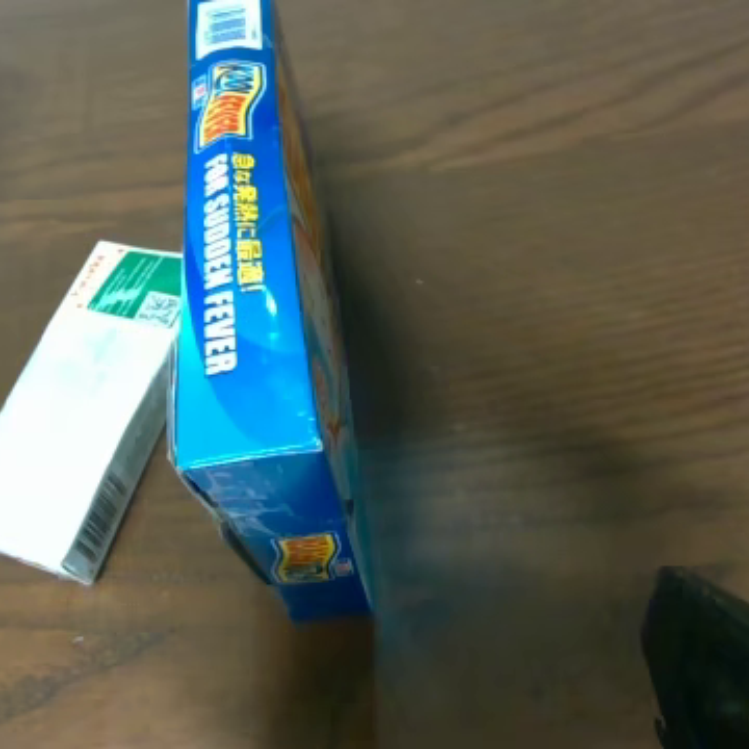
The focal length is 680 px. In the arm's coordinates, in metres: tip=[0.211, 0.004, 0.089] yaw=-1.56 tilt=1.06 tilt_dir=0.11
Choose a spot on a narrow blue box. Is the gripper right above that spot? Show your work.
Narrow blue box: at (259, 313)
Spot straight below the gripper: (379, 728)
Offset right in the picture ≈ -0.009 m
Offset up in the picture ≈ 0.057 m
Picture right, in the arm's axes = (cos(yaw), sin(yaw)) = (cos(-1.56), sin(-1.56)) = (0.011, -1.000)
Picture up, in the arm's axes = (-sin(yaw), cos(yaw)) = (1.000, 0.011)
Move = offset right * picture right + offset up * picture up = -0.009 * (0.011, -1.000) + 0.057 * (1.000, 0.011) = (0.057, 0.010) m
New position = tip + move = (0.211, 0.004) + (0.057, 0.010) = (0.268, 0.014) m
Length of the move = sqrt(0.057^2 + 0.010^2) = 0.058 m
Lined up (within 0.02 m)? 0.058 >= 0.02, so no
